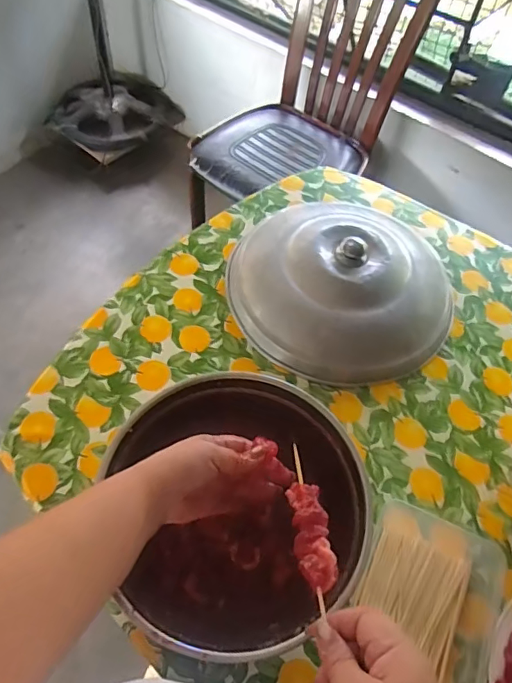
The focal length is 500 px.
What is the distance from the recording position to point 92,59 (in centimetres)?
188.3

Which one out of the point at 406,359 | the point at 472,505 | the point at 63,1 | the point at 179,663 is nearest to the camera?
the point at 179,663

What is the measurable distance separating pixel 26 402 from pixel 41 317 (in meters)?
1.051

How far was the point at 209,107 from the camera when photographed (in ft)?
6.562

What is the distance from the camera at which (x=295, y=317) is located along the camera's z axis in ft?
2.440

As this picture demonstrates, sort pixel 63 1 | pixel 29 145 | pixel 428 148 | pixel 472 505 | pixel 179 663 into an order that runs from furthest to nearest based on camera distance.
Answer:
pixel 29 145 → pixel 63 1 → pixel 428 148 → pixel 472 505 → pixel 179 663

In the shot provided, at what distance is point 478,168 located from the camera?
1.437 metres

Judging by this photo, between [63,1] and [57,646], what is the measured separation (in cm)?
195.8

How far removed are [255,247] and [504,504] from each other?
520 mm

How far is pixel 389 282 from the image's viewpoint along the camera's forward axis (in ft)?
2.428

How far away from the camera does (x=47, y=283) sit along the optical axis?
1.691m

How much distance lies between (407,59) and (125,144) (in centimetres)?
104.3

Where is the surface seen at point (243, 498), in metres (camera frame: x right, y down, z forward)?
(-0.013, 0.171, 0.545)

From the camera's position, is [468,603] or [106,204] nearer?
[468,603]

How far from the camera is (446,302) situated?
2.603ft

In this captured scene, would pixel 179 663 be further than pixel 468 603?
No

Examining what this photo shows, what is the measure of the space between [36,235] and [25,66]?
0.597 metres

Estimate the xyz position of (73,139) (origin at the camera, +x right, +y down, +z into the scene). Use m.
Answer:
(-0.685, -0.758, 1.879)

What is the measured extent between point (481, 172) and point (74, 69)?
149.0cm

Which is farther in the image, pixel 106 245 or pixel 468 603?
pixel 106 245

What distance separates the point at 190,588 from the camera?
0.551 metres

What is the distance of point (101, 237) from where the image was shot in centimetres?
180.0

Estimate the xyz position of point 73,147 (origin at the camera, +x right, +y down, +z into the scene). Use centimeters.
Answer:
(-70.4, -75.0, 194.0)
